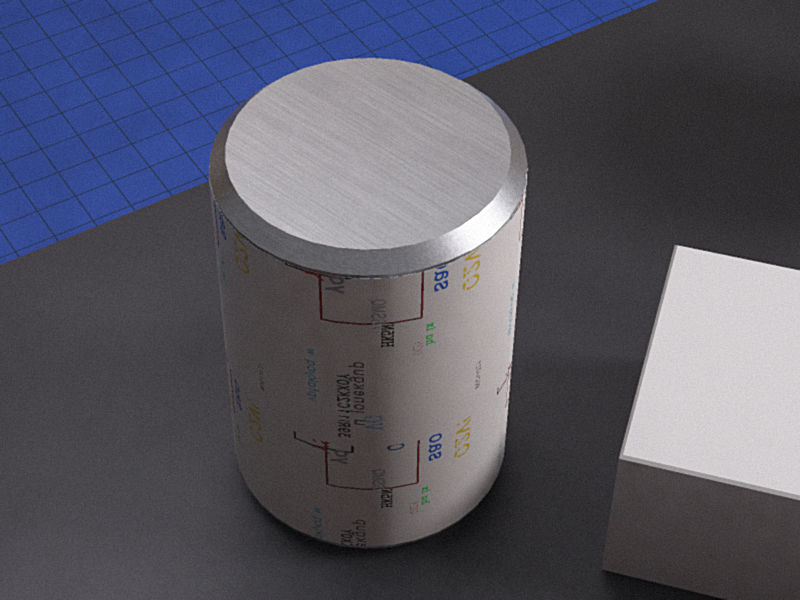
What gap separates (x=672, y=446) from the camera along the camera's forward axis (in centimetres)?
42.5

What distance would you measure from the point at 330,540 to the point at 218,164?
11.0 centimetres

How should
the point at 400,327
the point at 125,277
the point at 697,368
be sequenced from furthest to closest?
the point at 125,277 > the point at 697,368 > the point at 400,327

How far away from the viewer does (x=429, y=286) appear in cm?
38.9

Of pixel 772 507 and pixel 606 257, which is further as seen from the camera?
pixel 606 257

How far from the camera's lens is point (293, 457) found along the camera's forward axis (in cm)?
43.7

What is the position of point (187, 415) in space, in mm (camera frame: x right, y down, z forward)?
(-60, 32, 492)

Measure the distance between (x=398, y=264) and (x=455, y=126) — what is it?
0.147ft

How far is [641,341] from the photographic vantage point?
51.3 cm

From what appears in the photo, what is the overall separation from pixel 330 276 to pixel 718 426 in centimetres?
11.0

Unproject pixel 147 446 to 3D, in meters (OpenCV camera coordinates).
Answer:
(-0.070, 0.040, 0.485)

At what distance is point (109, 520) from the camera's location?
1.533ft

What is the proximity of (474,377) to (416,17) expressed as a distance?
1369 mm

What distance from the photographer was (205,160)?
1.611 metres

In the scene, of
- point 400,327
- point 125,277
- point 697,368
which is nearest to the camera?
point 400,327

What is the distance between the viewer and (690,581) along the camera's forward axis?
1.476 feet

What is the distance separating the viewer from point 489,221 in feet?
1.286

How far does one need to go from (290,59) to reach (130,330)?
122.3cm

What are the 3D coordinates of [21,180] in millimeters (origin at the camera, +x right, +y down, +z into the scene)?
(-343, -108, 1590)

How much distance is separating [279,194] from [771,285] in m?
0.144

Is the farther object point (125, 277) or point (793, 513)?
point (125, 277)

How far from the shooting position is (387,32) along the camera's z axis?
174.2cm
